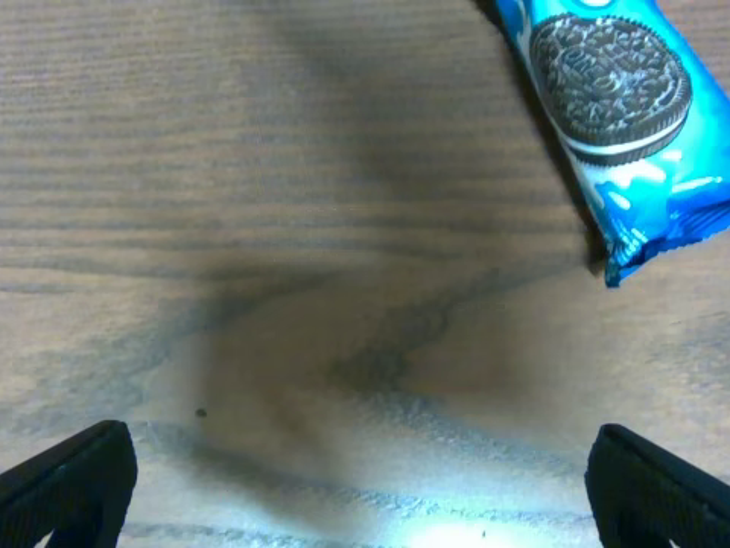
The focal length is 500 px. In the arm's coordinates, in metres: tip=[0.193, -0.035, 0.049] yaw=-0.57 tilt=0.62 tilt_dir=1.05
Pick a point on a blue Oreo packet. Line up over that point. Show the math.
Blue Oreo packet: pixel (627, 113)
Going straight down, the gripper lands at: (361, 413)
Offset right in the image ≈ 0.069 m
Offset up in the image ≈ 0.081 m
Image right, in the arm's axes = (cos(yaw), sin(yaw)) = (cos(-0.57), sin(-0.57)) = (0.842, -0.540)
Image up, in the arm's axes = (-sin(yaw), cos(yaw)) = (0.540, 0.842)
Move = offset right × image right + offset up × image up = 0.069 × (0.842, -0.540) + 0.081 × (0.540, 0.842) = (0.102, 0.031) m
New position = tip + move = (0.193, -0.035) + (0.102, 0.031) = (0.295, -0.004) m
Distance to move = √(0.102² + 0.031²) = 0.107 m
Lined up before the move (within 0.02 m)? 0.107 ≥ 0.02, so no
